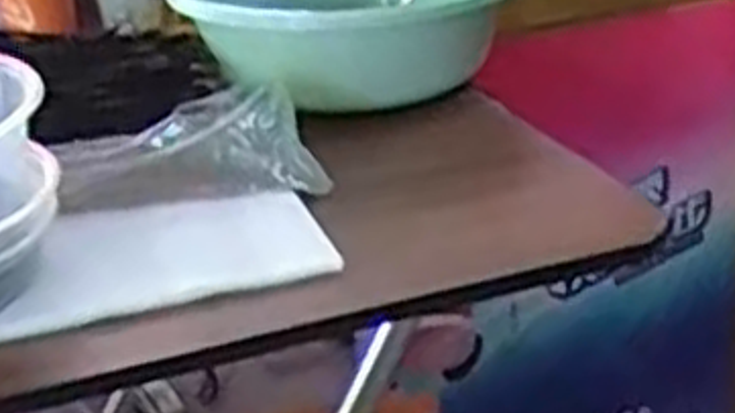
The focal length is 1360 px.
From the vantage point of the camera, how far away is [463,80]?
1.123m

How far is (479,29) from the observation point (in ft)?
3.607

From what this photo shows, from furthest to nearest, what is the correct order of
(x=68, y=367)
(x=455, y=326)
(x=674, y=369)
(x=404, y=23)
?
(x=674, y=369) → (x=455, y=326) → (x=404, y=23) → (x=68, y=367)

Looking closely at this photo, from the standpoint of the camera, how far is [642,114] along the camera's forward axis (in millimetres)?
1662

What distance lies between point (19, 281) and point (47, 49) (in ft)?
0.914

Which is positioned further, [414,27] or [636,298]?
[636,298]

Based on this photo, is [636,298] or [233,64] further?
[636,298]

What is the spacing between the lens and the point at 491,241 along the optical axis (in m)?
0.942

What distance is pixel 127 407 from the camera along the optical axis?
129.7 centimetres

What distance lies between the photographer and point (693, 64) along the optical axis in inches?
64.57

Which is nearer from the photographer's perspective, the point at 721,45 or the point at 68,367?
the point at 68,367

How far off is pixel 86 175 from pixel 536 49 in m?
0.770

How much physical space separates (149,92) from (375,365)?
33.8cm

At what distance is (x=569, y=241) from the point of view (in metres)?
0.988

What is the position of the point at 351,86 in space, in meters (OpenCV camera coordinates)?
(-0.012, -0.091, 1.035)

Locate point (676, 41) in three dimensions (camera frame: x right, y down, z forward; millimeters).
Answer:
(374, -200, 1626)

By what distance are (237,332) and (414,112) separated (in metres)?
0.329

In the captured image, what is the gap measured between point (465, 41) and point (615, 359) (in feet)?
2.198

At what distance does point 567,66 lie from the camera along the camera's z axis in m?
1.601

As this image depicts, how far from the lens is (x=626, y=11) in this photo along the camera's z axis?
158.7 cm

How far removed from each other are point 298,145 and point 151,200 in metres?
0.123

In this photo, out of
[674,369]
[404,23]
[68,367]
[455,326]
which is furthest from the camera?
[674,369]

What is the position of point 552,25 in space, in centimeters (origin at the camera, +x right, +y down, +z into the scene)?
(21.5, -21.0, 156.3)
